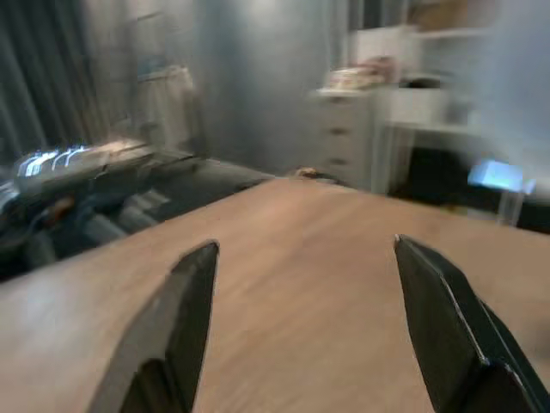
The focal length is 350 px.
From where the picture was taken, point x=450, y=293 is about 7.6 centimeters away.
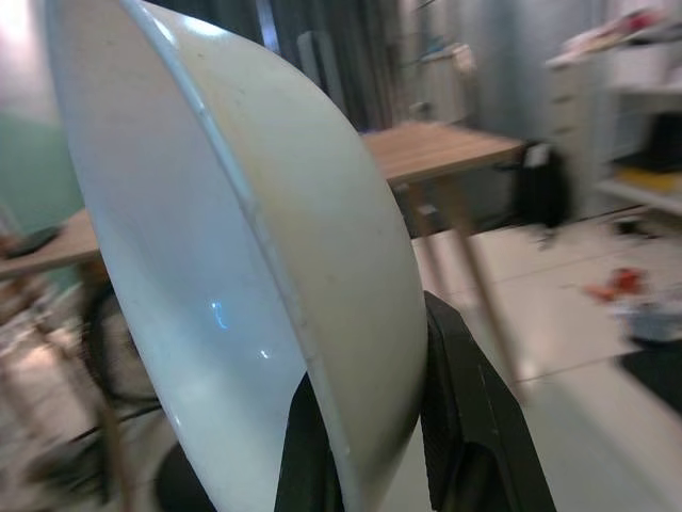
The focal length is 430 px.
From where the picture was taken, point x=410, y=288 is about 7.2 centimeters away.
